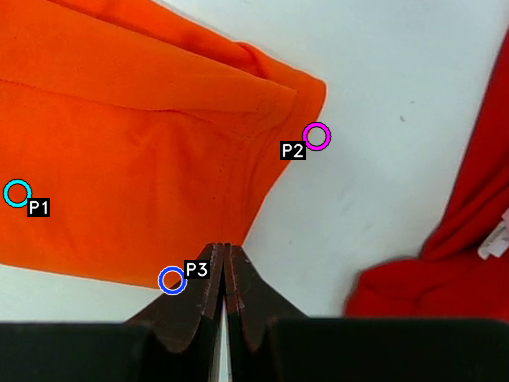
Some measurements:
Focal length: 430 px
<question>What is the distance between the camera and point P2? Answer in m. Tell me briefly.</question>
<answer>Point P2 sits 0.26 meters from the camera.</answer>
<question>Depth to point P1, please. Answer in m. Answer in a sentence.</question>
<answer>The distance between the lens and point P1 is 0.21 meters.</answer>
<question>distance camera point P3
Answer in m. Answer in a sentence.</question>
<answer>Along the camera's viewing axis, point P3 is 0.25 meters out.</answer>
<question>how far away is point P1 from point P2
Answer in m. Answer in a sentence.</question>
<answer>In the real scene, point P2 and point P1 are separated by 0.17 meters, point to point.</answer>
